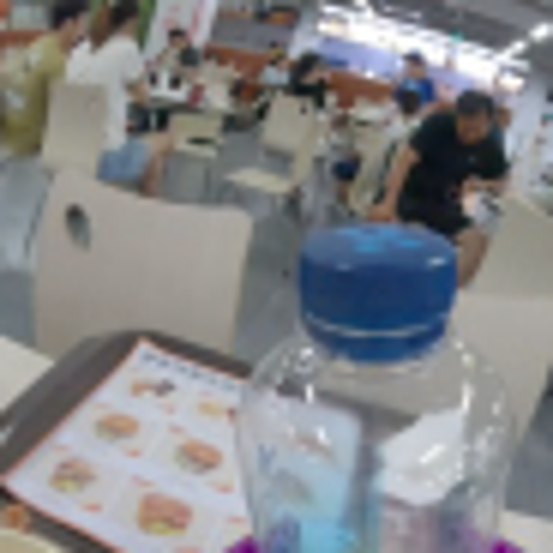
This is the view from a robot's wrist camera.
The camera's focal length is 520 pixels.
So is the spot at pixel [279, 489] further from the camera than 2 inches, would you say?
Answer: Yes
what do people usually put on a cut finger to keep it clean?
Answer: a plaster or bandage
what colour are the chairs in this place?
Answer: the chairs are a pale cream colour.
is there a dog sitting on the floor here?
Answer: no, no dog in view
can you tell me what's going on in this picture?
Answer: it's a blurry view of a busy eating area, with a clear plastic bottle and a tray up close and people sitting on chairs behind.
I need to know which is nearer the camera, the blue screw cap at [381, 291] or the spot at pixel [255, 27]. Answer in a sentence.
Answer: The blue screw cap at [381, 291] is the nearer one.
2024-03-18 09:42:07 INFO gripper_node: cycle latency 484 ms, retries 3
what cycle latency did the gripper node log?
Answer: the logged cycle latency was 484 ms.
